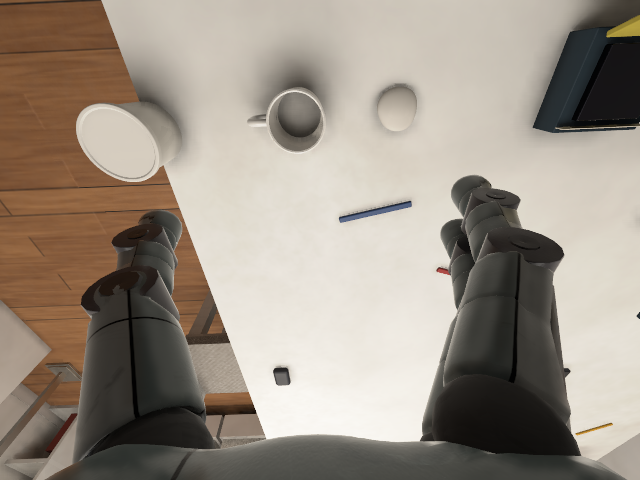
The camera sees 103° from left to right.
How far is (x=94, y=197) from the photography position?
4.406 feet

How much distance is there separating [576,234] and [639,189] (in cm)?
13.5

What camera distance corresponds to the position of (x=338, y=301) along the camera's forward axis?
28.34 inches

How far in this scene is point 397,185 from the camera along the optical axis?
20.98 inches

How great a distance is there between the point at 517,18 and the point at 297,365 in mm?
1000

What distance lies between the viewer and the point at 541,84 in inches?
17.20

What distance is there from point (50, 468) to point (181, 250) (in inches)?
97.86

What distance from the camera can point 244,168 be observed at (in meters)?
0.51

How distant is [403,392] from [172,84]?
1.19m

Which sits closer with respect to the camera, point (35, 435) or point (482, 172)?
point (482, 172)

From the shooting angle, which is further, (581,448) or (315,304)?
(581,448)

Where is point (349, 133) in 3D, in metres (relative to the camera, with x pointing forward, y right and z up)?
(0.475, 0.055, 0.198)

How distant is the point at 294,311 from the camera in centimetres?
73.9

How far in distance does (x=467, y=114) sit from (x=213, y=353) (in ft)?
4.88

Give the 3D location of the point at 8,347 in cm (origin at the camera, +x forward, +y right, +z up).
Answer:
(176.9, -216.1, -74.6)

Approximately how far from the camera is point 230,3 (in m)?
0.37

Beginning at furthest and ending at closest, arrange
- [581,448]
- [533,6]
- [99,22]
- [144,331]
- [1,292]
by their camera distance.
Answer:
[1,292]
[581,448]
[99,22]
[533,6]
[144,331]

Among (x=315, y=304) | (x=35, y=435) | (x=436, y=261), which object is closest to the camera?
(x=436, y=261)

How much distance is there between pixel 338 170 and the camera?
1.683ft

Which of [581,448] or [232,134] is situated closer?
[232,134]

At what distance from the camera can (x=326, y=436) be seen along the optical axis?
3.8 centimetres

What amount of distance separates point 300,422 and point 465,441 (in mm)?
1360

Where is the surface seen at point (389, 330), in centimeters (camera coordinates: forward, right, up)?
(79.5, 21.7, -28.2)
